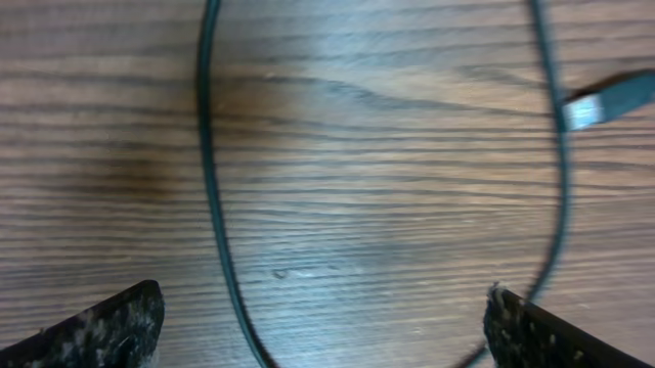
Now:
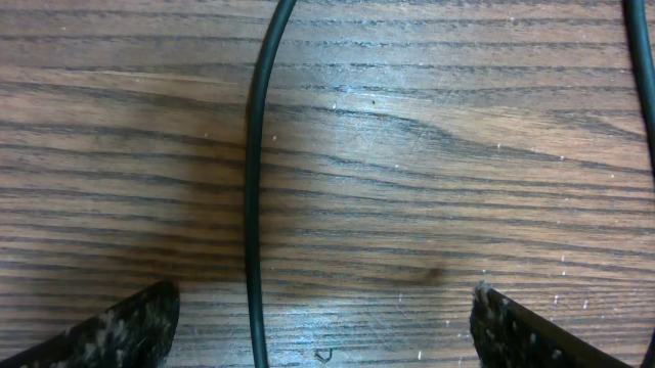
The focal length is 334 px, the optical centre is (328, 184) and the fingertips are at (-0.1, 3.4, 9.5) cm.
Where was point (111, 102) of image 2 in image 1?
[82, 83]
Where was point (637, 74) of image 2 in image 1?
[538, 28]
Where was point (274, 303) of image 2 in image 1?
[236, 236]
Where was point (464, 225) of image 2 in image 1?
[388, 167]
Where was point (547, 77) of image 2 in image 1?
[456, 37]
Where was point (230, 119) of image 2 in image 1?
[182, 92]
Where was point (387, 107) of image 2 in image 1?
[315, 73]
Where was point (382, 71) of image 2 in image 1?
[308, 41]
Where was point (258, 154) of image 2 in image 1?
[209, 120]
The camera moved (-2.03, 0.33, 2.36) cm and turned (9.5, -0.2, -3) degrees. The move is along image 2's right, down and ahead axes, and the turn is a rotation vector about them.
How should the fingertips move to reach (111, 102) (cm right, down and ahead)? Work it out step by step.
In image 1: (82, 83)
Lens distortion: small
Corrected for the turn = (82, 83) rotated by (-9.5, 0.2, 3) degrees = (97, 129)
Parallax in y = 129 − 102 = 27 px
Pixels from centre = 129 − 184 = -55 px
Depth = (focal length × move down − pixels from centre × move ahead) / parallax = (334 × 0.33 − (-55) × 2.36) / 27 = (110.22 − (-129.8)) / 27 = 240.02 / 27 = 8.9 cm
Right of the camera = (x − centre x) × depth / focal length = (111 − 328) × 8.9 / 334 = -5.8 cm
Down from the camera = (y − centre y) × depth / focal length = (102 − 184) × 8.9 / 334 = -2.2 cm
Offset = (right, down, depth) − fingertips = (-5.8, -2.2, 8.9) − (-0.1, 3.4, 9.5) = (-5.7, -5.6, -0.6) cm
Between the fingers? no
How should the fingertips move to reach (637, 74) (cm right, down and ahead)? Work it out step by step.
In image 1: (538, 28)
Lens distortion: small
Corrected for the turn = (538, 28) rotated by (-9.5, 0.2, 3) degrees = (534, 101)
Parallax in x = 534 − 637 = -103 px
Pixels from centre = 534 − 328 = 206 px
Depth = (focal length × move right − pixels from centre × move ahead) / parallax = (334 × (-2.03) − 206 × 2.36) / (-103) = (-678.02 − 486.16) / (-103) = -1164.18 / (-103) = 11.3 cm
Right of the camera ≈ 10.6 cm
Down from the camera ≈ -3.8 cm
Offset = (right, down, depth) − fingertips = (10.6, -3.8, 11.3) − (-0.1, 3.4, 9.5) = (10.7, -7.2, 1.8) cm
Between the fingers? no
